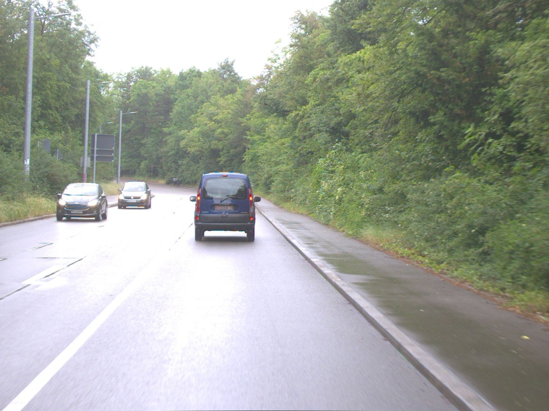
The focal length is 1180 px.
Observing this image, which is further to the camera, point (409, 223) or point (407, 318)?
point (409, 223)

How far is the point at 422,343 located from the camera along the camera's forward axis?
10.9 meters

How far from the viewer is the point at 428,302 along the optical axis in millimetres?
14742

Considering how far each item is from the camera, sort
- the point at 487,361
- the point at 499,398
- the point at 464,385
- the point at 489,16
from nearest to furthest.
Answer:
1. the point at 499,398
2. the point at 464,385
3. the point at 487,361
4. the point at 489,16

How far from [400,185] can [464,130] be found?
38.1ft

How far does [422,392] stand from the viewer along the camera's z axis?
29.2 ft

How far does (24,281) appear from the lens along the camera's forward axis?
1775 centimetres

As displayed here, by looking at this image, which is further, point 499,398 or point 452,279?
point 452,279

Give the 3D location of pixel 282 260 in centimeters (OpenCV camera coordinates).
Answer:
(16, 110, 2368)

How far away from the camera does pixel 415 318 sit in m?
13.0

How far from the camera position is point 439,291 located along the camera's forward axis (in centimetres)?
1649

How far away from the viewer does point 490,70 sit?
62.9ft

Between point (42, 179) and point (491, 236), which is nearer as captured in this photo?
point (491, 236)

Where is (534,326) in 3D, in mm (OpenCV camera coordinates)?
(2775, 1281, 12577)

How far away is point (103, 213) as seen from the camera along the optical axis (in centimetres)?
4582

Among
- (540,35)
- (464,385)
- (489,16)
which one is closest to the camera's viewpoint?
(464,385)

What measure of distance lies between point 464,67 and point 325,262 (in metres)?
4.40

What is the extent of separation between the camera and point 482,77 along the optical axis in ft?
63.6

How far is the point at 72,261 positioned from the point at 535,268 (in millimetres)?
10765

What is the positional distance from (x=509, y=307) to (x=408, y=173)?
18054 mm

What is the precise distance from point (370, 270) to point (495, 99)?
155 inches

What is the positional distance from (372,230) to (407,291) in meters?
14.8

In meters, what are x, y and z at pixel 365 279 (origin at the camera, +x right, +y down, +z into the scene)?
(1.41, 1.13, 18.11)
